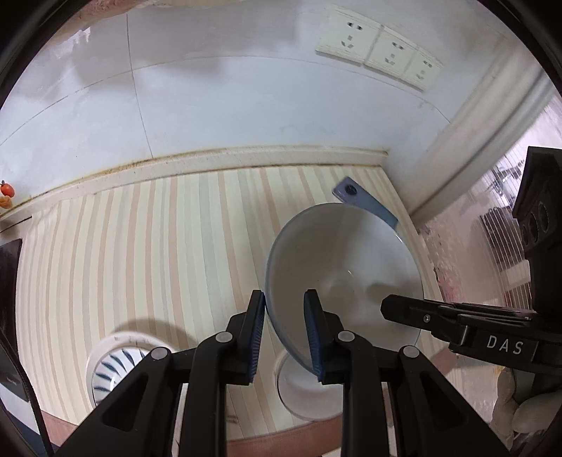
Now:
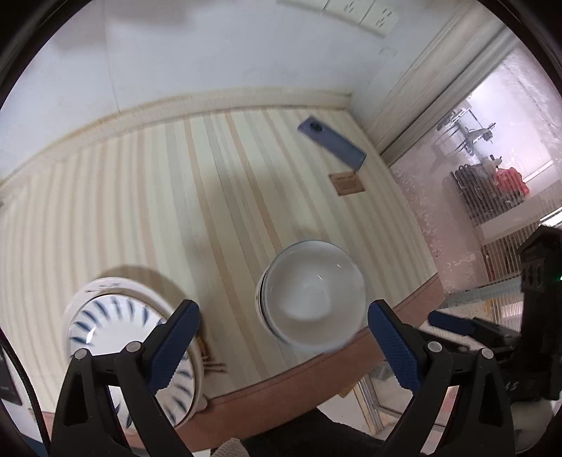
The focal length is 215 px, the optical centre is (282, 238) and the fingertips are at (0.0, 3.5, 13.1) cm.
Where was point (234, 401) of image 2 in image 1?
[241, 446]
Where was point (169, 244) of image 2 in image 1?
[197, 305]
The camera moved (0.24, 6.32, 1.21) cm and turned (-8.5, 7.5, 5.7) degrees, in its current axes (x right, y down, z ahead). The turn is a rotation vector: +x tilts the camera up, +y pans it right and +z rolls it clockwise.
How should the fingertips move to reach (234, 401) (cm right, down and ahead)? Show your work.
Match in image 1: (241, 446)
Lens distortion: too large to triangulate
Depth by eye ≈ 22.5 cm
Right of the camera ≈ -6.5 cm
Down from the camera ≈ 22.1 cm
From the fingertips = (right, down, depth) − fingertips = (-6.5, 22.1, 22.5) − (0.0, 3.5, 13.1) = (-6.5, 18.6, 9.4) cm
Between the fingers? no
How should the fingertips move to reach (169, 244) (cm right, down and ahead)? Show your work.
Match in image 1: (197, 305)
Lens distortion: too large to triangulate
Depth by eye ≈ 27.3 cm
Right of the camera ≈ -16.0 cm
Down from the camera ≈ 0.7 cm
From the fingertips = (right, down, depth) − fingertips = (-16.0, 0.7, 27.3) − (0.0, 3.5, 13.1) = (-16.0, -2.8, 14.2) cm
Between the fingers? no
